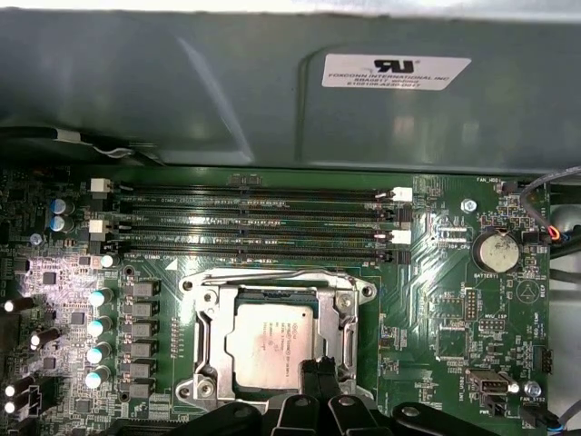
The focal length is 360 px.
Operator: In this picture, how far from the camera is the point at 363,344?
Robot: 187 millimeters
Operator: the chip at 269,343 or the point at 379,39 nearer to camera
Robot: The point at 379,39
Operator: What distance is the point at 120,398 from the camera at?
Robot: 188 millimeters
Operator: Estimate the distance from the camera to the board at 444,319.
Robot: 187 millimeters
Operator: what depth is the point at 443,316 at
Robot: 187 millimeters
